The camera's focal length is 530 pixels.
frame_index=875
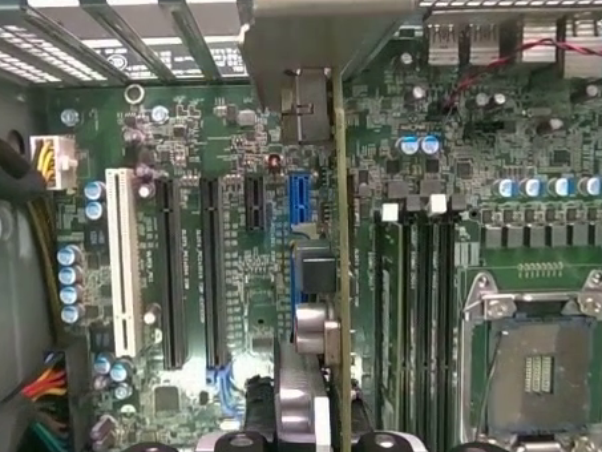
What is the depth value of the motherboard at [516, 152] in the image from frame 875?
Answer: 25.2 cm
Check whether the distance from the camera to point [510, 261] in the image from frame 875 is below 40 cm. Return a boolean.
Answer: true
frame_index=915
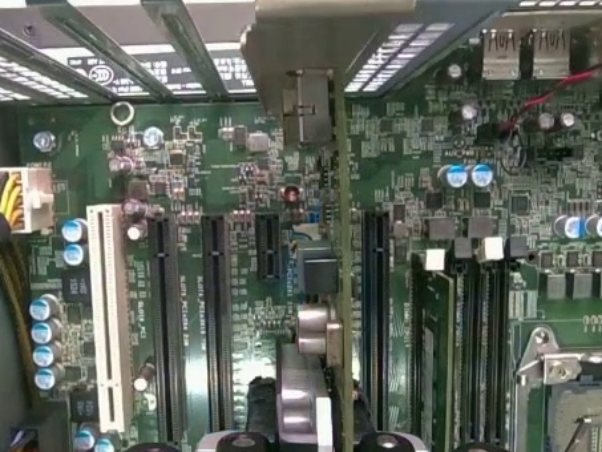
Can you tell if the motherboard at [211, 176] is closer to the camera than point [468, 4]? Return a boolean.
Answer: false
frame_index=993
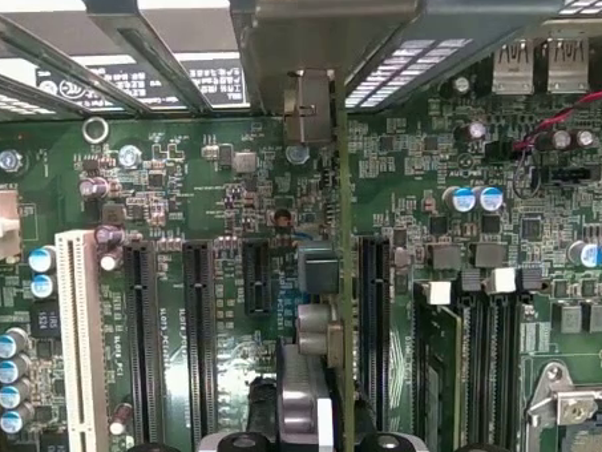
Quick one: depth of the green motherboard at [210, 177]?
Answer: 18.2 cm
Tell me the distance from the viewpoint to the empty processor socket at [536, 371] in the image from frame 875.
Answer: 26.0 cm
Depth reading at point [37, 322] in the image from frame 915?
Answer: 19.6 cm
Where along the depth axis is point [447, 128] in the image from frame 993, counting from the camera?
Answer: 18.6 cm
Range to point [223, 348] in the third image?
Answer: 18.7 cm
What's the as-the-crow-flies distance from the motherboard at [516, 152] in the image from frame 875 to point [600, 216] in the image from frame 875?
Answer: 5.2 cm
